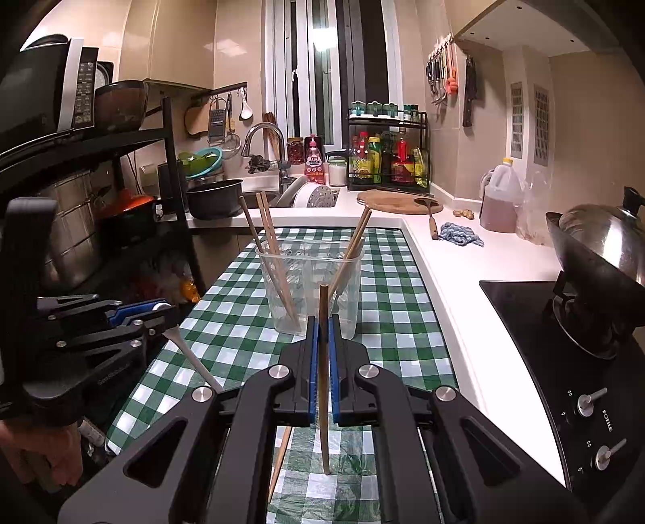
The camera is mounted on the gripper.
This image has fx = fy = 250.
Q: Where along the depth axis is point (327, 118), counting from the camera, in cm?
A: 123.7
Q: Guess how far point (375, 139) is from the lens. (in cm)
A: 108.2
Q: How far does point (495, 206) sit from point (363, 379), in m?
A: 0.812
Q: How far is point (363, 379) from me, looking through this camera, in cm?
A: 7.4
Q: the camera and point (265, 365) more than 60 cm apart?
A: no
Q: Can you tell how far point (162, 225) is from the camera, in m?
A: 0.839
